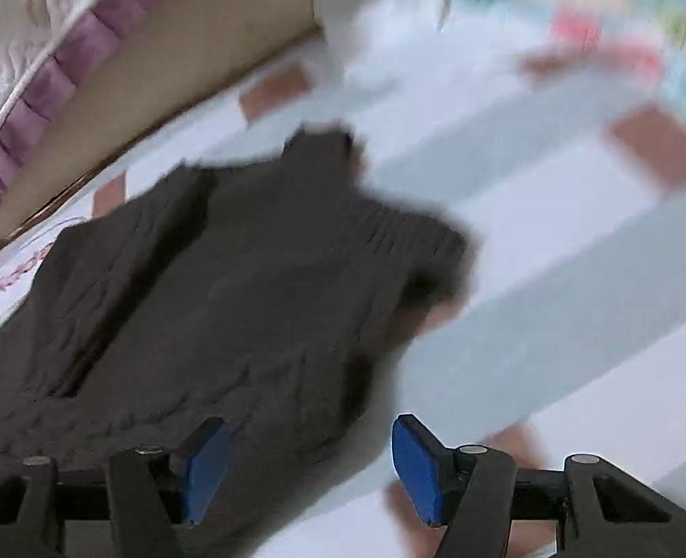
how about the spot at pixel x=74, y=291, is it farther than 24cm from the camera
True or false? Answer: True
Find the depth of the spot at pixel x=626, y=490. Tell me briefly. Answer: Maybe 7.6cm.
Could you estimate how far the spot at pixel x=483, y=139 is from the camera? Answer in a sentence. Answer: I'd estimate 31.0cm.
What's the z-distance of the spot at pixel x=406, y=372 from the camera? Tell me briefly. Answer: About 23.9cm.
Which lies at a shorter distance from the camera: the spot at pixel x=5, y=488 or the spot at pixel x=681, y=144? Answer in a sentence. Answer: The spot at pixel x=5, y=488 is closest.
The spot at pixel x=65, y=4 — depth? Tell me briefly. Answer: 38.5cm.
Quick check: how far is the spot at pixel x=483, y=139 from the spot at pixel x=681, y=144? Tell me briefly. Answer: Looks like 12.7cm.
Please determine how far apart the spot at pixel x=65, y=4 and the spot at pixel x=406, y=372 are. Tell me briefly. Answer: roughly 44.6cm
